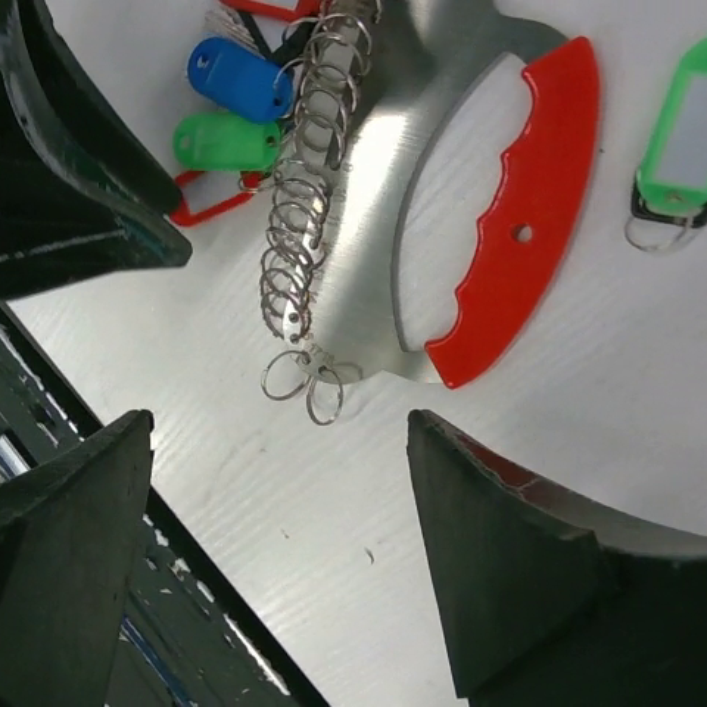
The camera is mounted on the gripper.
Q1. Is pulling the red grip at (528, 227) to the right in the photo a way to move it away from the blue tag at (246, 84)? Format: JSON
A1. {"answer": "yes"}

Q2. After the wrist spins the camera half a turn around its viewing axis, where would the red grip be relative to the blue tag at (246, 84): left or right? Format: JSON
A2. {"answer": "left"}

